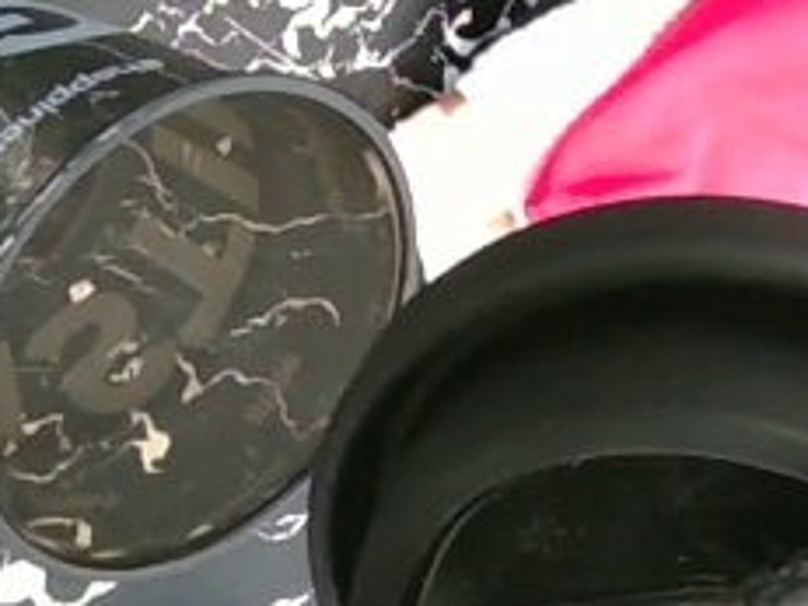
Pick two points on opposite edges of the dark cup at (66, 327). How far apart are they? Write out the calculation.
Actual size ≈ 7.6 cm
Edges: (7, 528), (151, 44)
Apparent size = √((151 - 7)² + (528 - 44)²) = 505 px
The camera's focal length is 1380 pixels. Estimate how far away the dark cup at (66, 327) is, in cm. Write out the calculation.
Depth = focal length × actual size / apparent size = 1380 × 7.6 / 505 = 20.8 cm
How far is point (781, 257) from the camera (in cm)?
13.3
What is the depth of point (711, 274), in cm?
13.5
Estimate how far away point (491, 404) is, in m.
0.14
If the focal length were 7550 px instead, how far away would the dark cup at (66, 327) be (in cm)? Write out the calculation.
Depth = focal length × actual size / apparent size = 7550 × 7.6 / 505 = 113.6 cm
